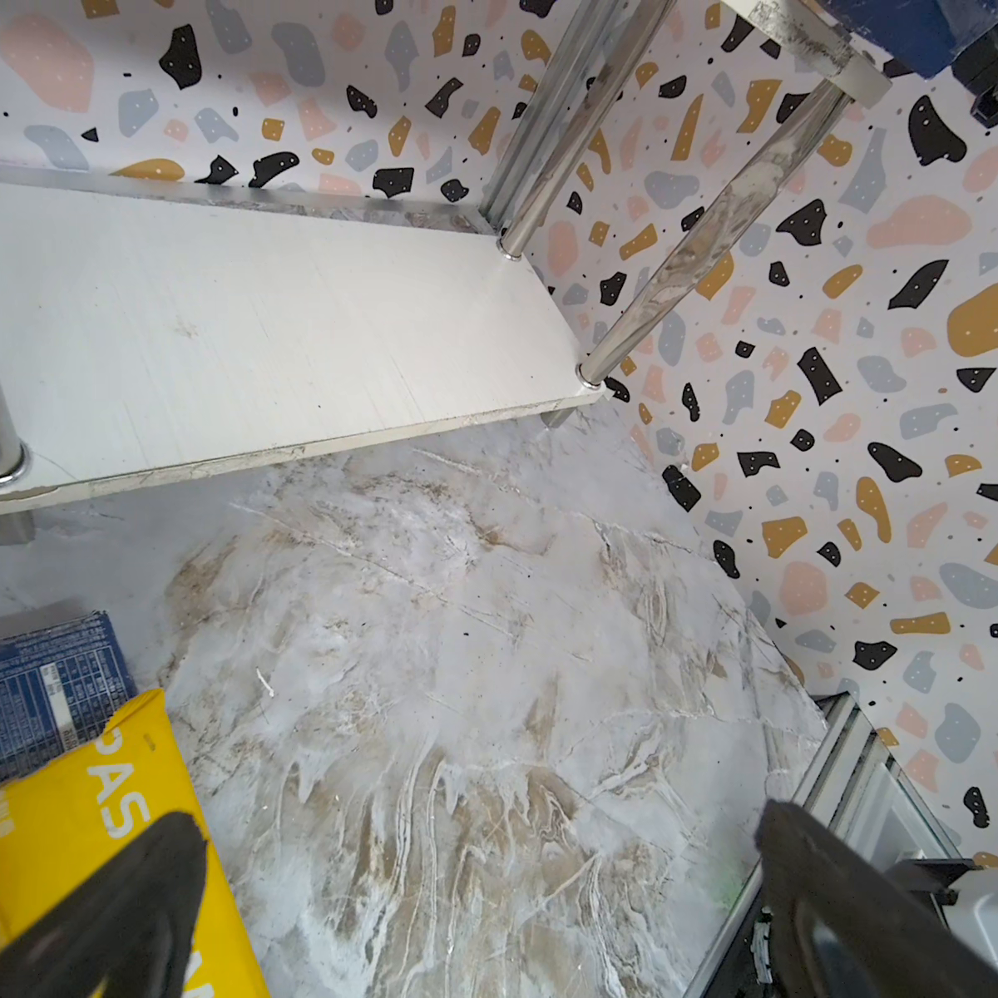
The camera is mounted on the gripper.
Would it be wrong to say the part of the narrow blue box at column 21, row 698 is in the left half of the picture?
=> no
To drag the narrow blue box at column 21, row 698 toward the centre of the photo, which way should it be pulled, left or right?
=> right
